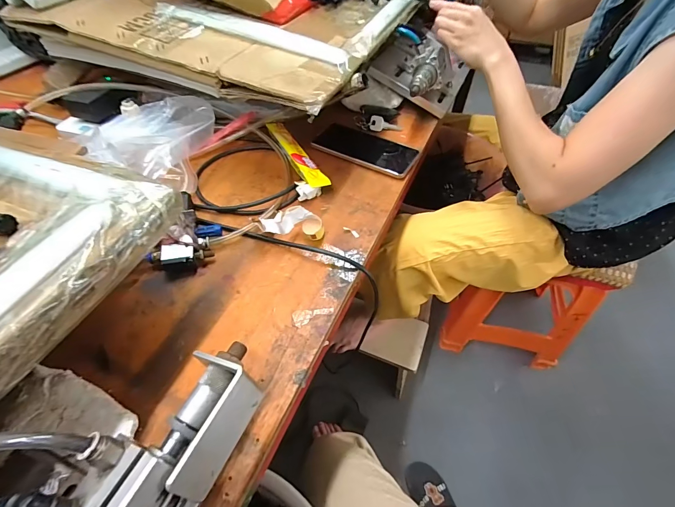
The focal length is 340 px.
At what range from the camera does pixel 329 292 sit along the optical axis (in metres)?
0.377

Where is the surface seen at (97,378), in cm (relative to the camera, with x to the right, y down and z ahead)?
(-22.1, 11.5, 31.0)

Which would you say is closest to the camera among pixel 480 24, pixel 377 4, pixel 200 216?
pixel 200 216

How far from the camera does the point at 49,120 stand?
58.8 centimetres

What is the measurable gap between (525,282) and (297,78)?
0.528 m

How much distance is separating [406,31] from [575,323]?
0.801 metres

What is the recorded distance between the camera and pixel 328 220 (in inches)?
17.76

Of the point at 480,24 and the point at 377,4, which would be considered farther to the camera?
the point at 377,4

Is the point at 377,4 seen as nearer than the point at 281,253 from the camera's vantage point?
No

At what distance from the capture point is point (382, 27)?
509 mm

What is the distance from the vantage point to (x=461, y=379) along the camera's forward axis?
107.5 cm

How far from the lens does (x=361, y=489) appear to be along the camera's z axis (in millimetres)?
418

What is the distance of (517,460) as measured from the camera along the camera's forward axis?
983 mm

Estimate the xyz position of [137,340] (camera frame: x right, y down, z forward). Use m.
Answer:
(-0.203, 0.088, 0.340)

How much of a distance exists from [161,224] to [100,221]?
0.139ft

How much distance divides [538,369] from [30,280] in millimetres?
1215

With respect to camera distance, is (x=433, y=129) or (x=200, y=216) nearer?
(x=200, y=216)

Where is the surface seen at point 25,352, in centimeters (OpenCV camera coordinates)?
(-18.6, 5.9, 20.0)

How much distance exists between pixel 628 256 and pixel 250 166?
0.653 m

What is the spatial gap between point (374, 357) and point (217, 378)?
678mm

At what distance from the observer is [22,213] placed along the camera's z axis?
0.839 ft

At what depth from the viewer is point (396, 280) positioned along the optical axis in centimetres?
57.5

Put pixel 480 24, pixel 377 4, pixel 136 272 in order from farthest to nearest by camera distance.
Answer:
pixel 377 4
pixel 480 24
pixel 136 272
